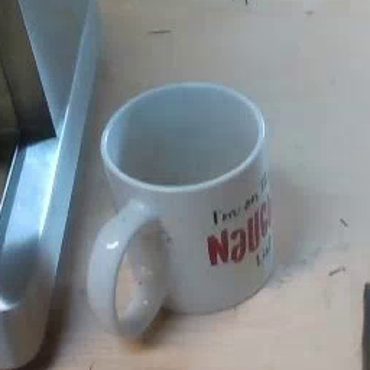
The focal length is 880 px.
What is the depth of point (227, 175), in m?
0.41
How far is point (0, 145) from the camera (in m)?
0.51
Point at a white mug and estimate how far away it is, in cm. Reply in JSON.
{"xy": [187, 201], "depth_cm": 40.8}
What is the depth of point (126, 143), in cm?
45.6
